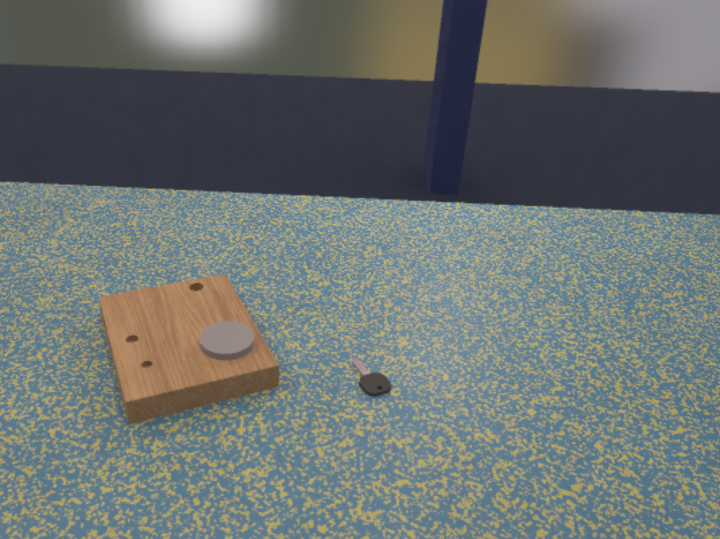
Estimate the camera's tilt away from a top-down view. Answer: 60 deg.
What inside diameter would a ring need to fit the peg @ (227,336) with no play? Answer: 4.0 centimetres.
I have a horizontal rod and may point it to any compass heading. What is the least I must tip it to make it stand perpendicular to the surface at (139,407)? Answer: 0 deg.
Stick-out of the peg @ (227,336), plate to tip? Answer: 0.6 centimetres.
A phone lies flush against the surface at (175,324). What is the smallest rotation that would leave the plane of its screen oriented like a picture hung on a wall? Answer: 90 deg.
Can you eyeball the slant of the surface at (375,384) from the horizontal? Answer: 1 deg.
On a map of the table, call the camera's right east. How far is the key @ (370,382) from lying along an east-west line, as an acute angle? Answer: 61 deg.
